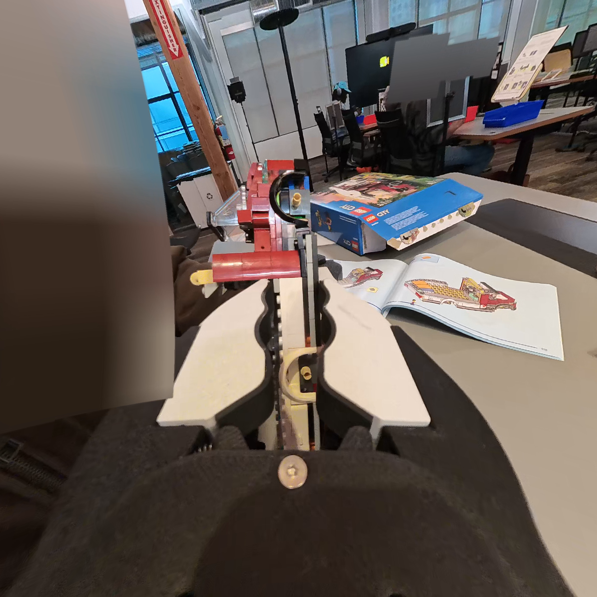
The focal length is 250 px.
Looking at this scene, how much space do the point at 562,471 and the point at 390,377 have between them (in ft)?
0.719

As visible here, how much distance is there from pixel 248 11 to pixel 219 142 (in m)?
3.854

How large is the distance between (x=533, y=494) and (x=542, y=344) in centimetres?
15.0

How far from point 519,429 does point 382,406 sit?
22.7 cm

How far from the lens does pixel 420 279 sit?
0.338 meters

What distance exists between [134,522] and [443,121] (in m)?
2.322

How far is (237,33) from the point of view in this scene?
4.720m

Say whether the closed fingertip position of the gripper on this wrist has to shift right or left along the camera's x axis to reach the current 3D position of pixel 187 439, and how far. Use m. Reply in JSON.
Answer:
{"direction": "left", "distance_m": 0.025}

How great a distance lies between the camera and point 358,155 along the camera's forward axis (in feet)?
10.792

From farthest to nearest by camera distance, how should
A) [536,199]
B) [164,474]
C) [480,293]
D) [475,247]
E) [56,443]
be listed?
[536,199] → [475,247] → [480,293] → [56,443] → [164,474]

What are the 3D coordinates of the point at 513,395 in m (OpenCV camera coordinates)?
(0.195, 0.088, 0.227)

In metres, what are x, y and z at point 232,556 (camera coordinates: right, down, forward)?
(-0.010, 0.041, 0.040)

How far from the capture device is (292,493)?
0.047m

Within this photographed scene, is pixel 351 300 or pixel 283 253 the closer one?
pixel 351 300

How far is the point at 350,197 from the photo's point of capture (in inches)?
20.99

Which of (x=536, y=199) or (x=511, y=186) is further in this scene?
(x=511, y=186)

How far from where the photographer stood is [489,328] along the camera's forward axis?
28.3 centimetres

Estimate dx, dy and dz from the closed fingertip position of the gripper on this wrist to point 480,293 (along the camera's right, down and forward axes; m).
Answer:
(0.237, 0.001, 0.180)

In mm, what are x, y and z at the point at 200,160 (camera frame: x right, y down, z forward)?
(-1639, -2292, 4172)

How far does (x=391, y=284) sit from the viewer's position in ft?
1.210

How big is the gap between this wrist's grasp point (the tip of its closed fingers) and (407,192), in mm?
442

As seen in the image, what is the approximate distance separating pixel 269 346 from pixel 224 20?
6.593 m

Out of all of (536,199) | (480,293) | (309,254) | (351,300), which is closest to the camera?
(351,300)

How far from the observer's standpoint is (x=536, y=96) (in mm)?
3688

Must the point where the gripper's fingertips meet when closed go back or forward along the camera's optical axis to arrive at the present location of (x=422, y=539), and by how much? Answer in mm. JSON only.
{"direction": "back", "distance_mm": 103}

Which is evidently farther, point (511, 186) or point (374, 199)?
point (511, 186)

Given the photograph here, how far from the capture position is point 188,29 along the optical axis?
3618 millimetres
